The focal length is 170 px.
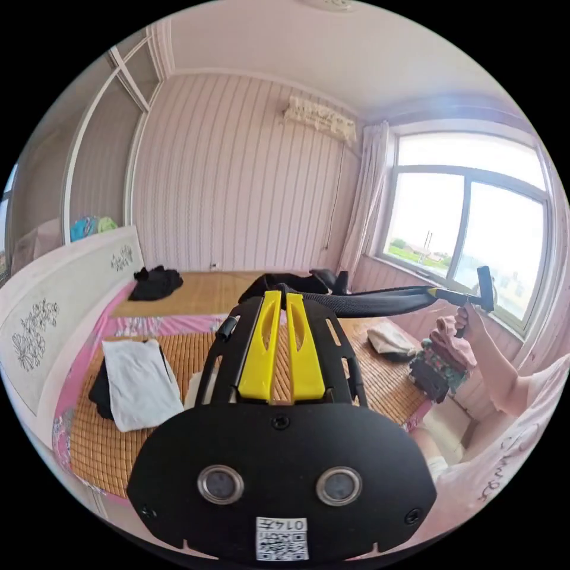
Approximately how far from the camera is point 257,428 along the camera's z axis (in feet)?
0.141

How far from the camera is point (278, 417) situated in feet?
0.154

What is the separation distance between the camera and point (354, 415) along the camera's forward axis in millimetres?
46

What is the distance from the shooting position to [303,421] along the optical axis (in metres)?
0.045

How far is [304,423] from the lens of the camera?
0.045 m

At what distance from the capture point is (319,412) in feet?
0.157
